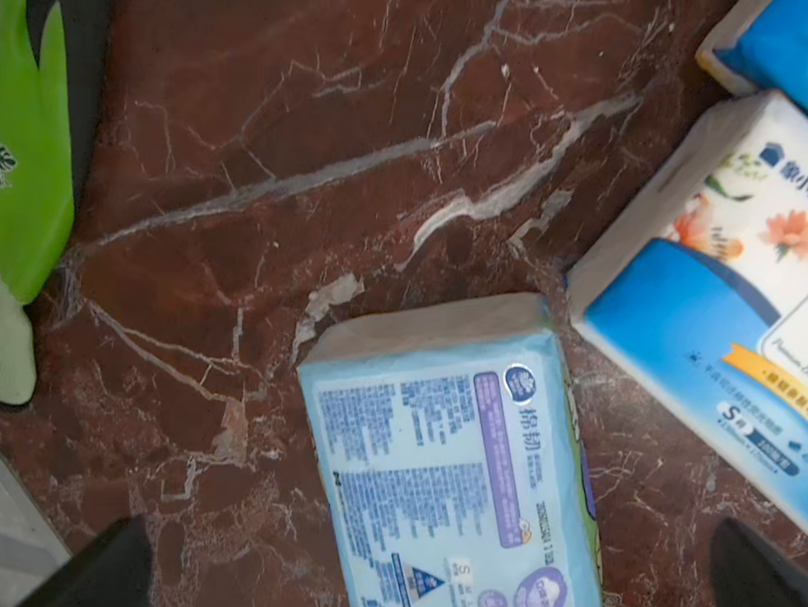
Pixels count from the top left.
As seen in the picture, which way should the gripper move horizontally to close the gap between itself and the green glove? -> Left.
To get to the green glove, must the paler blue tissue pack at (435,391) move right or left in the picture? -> Left.
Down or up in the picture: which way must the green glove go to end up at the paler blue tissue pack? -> Down.
